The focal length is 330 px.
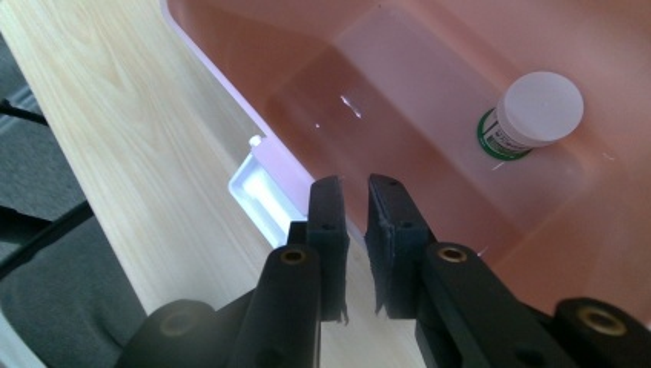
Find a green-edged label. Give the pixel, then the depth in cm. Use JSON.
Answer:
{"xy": [498, 138], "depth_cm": 21.1}

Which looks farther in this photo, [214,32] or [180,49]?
[180,49]

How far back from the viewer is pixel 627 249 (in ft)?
0.700

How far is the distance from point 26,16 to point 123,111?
15.2 cm

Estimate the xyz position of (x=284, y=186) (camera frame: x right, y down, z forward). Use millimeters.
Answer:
(-12, 1, 99)

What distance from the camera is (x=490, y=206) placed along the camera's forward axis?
0.748 ft

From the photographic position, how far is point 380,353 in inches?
8.69

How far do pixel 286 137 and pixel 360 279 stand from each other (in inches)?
4.64

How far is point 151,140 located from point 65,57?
126mm

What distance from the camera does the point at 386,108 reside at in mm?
250

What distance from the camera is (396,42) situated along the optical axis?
0.258 meters

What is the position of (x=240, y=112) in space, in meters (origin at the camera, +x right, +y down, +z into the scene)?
(-0.068, -0.057, 0.268)

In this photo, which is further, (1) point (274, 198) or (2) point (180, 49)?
(2) point (180, 49)

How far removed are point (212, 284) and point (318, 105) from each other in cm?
15.6

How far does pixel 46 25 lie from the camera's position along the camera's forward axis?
312 millimetres

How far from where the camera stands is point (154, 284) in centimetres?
25.0

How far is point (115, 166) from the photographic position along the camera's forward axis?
0.273 m
